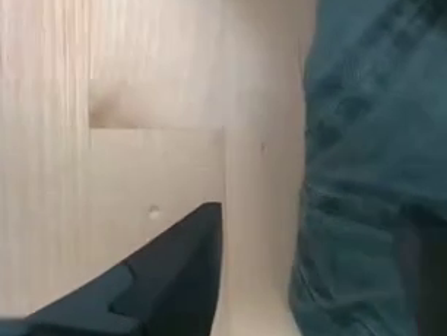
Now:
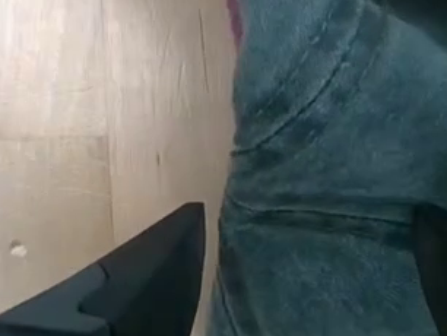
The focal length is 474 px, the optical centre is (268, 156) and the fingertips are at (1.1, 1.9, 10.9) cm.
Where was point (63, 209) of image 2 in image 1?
[189, 183]
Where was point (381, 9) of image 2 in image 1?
[426, 27]
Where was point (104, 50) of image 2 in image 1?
[223, 59]
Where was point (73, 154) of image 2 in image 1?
[198, 140]
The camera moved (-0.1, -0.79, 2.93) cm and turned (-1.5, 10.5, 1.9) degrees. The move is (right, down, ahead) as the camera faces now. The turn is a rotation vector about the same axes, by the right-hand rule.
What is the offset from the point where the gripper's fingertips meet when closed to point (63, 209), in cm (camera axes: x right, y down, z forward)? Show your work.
Same point in image 1: (189, 183)
Lens distortion: small
Corrected for the turn = (189, 183) rotated by (1.5, -10.5, -1.9) degrees = (97, 176)
Disparity in x = 97 - 63 = 34 px
Pixels from centre = 97 - 268 = -171 px
Depth = (focal length × move right - pixels from centre × move ahead) / disparity = (474 × (-0.1) - (-171) × 2.93) / 34 = (-47.4 - (-501.03)) / 34 = 453.63 / 34 = 13.3 cm
Right of the camera = (x - centre x) × depth / focal length = (63 - 268) × 13.3 / 474 = -5.8 cm
Down from the camera = (y - centre y) × depth / focal length = (209 - 156) × 13.3 / 474 = 1.5 cm
Offset = (right, down, depth) - fingertips = (-5.8, 1.5, 13.3) - (1.1, 1.9, 10.9) = (-6.9, -0.4, 2.4) cm
Between the fingers? no
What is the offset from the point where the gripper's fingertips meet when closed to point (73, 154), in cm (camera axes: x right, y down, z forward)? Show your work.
Same point in image 1: (198, 140)
Lens distortion: small
Corrected for the turn = (198, 140) rotated by (1.5, -10.5, -1.9) degrees = (105, 130)
Disparity in x = 105 - 73 = 32 px
Pixels from centre = 105 - 268 = -163 px
Depth = (focal length × move right - pixels from centre × move ahead) / disparity = (474 × (-0.1) - (-163) × 2.93) / 32 = (-47.4 - (-477.59)) / 32 = 430.19 / 32 = 13.4 cm
Right of the camera = (x - centre x) × depth / focal length = (73 - 268) × 13.4 / 474 = -5.5 cm
Down from the camera = (y - centre y) × depth / focal length = (154 - 156) × 13.4 / 474 = -0.1 cm
Offset = (right, down, depth) - fingertips = (-5.5, -0.1, 13.4) - (1.1, 1.9, 10.9) = (-6.6, -2.0, 2.5) cm
Between the fingers? no
